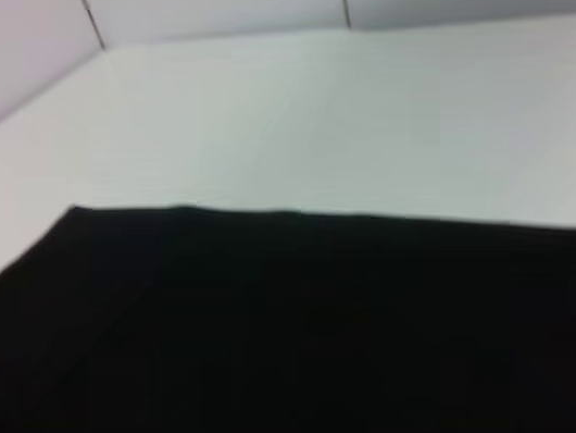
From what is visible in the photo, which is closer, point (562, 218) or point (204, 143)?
point (562, 218)

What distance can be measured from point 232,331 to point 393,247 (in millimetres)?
126

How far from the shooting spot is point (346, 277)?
44.6 cm

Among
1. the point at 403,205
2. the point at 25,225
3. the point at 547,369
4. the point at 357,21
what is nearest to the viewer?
the point at 547,369

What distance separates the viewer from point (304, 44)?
0.844m

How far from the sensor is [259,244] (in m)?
0.502

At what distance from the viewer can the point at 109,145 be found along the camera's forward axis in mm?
723

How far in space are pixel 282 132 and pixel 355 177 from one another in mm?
130

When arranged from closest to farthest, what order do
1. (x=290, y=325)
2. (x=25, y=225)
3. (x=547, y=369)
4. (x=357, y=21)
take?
(x=547, y=369) → (x=290, y=325) → (x=25, y=225) → (x=357, y=21)

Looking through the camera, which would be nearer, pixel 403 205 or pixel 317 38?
pixel 403 205

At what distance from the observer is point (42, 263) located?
0.551m

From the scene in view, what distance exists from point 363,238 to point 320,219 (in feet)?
0.157

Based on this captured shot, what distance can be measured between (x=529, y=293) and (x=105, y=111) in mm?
576

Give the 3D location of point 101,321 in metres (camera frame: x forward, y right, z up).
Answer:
(0.469, -0.130, -0.073)

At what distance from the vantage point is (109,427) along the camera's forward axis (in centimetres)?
38.7

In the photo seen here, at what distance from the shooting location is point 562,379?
1.117 feet

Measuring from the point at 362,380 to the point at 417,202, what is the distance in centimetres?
17.6

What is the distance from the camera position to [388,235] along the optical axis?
47.4cm

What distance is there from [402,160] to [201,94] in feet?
1.047

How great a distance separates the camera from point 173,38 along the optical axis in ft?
3.158

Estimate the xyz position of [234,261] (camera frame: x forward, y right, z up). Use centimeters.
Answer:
(49.1, -4.0, -3.4)

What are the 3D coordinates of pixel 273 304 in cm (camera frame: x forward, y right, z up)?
(44.0, -1.0, -5.8)

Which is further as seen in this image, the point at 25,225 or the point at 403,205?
the point at 25,225
